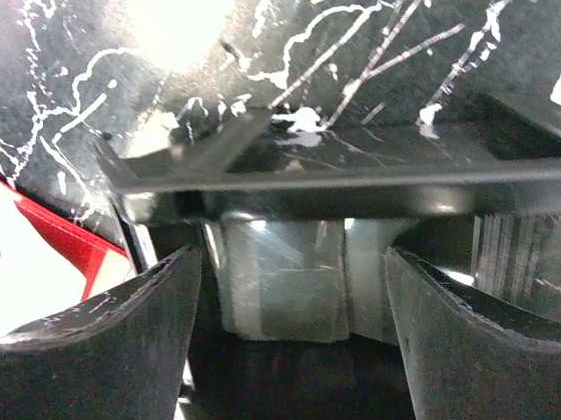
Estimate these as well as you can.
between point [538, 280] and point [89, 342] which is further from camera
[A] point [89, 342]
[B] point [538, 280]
B
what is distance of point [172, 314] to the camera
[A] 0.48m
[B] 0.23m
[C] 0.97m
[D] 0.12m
D
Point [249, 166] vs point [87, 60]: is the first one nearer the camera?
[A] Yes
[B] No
A
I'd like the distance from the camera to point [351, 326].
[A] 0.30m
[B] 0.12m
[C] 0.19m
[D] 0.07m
C
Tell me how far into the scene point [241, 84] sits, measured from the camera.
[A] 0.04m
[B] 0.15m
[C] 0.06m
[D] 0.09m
B
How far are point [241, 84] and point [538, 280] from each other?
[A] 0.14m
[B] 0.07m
A
